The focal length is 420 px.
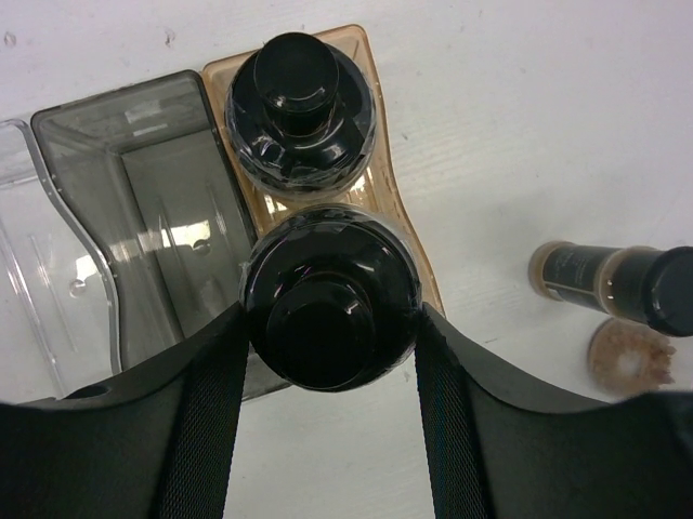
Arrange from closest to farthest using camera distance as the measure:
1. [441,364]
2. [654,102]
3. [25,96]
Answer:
[441,364] < [25,96] < [654,102]

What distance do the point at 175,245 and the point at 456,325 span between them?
0.19 metres

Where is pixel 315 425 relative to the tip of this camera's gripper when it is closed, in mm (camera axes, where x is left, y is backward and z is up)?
(17, -132, -84)

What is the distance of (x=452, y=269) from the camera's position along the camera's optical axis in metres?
0.28

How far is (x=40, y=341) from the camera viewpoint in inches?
10.15

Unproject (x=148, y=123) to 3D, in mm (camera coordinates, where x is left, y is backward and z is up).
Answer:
(105, -214, 71)

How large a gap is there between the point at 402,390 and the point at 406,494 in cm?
7.5

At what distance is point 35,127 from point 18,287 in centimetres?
11.7

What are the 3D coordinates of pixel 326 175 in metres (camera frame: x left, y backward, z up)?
(0.010, -0.157, 0.032)

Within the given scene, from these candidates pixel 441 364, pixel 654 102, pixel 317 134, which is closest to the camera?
pixel 441 364

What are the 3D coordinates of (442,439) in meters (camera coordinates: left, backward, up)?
(-0.022, -0.103, -0.043)

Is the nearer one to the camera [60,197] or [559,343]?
[60,197]

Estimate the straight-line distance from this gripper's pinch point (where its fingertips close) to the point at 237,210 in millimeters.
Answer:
143

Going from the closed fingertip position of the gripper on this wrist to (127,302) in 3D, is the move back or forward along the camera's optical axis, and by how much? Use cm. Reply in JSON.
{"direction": "forward", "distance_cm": 7.6}

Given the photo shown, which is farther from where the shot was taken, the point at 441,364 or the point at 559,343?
the point at 559,343

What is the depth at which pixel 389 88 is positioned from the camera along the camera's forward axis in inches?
10.49

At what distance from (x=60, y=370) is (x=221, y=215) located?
0.14 m

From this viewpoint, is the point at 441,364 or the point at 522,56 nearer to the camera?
the point at 441,364

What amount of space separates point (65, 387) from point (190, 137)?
175 mm

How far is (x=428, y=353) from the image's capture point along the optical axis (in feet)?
0.39

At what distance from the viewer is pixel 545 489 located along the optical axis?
0.187 feet

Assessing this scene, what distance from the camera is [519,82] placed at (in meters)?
0.27

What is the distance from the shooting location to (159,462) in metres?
0.07

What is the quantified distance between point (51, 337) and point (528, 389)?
11.24 inches

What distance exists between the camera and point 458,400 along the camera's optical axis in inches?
3.49

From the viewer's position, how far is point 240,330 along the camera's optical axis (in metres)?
0.12

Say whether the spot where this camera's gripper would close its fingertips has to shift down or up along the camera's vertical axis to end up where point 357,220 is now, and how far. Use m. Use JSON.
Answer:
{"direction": "up", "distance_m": 0.038}
